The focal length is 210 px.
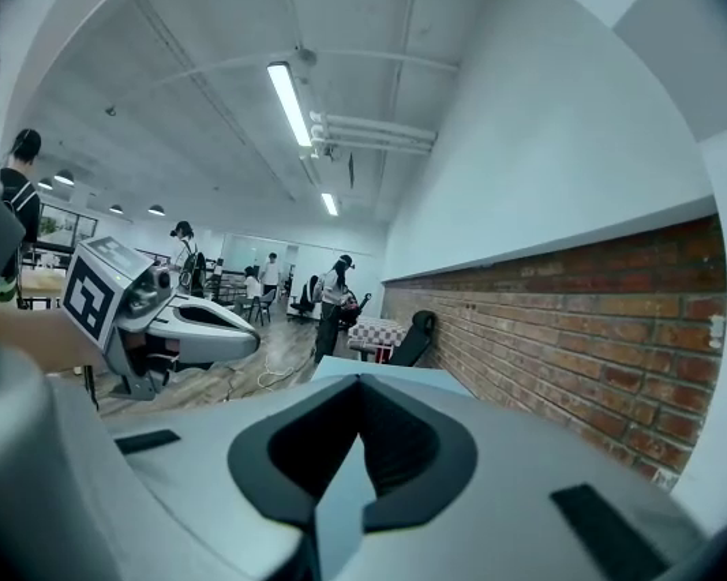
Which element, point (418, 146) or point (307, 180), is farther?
point (307, 180)

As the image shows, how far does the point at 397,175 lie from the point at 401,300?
1.941 meters

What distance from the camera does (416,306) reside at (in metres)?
2.181

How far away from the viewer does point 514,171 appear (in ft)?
1.915

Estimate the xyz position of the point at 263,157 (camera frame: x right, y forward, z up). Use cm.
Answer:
(-185.6, 309.5, 241.2)

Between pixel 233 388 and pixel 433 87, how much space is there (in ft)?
10.924

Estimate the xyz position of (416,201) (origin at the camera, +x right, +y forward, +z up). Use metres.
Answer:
(0.620, 2.191, 1.026)

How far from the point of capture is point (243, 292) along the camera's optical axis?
13.547 feet

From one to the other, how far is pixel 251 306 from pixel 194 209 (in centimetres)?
345.7

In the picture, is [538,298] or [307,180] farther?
[307,180]

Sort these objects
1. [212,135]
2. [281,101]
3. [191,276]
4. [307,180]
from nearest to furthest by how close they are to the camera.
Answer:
1. [281,101]
2. [191,276]
3. [212,135]
4. [307,180]

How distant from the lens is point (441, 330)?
146.1cm

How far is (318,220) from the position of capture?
15.988ft

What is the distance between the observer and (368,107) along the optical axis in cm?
174.0

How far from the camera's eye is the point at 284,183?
411.9cm

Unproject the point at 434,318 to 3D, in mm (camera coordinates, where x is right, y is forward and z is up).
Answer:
(572, 1620, -233)

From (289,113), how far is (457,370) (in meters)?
2.588

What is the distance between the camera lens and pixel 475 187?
88.9 cm

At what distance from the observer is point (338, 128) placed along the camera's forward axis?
1.655m

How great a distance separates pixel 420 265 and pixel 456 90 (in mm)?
1485

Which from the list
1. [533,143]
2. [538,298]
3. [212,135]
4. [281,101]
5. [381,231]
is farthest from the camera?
[381,231]

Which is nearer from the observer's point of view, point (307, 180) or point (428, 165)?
point (428, 165)

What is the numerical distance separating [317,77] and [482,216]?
2090mm
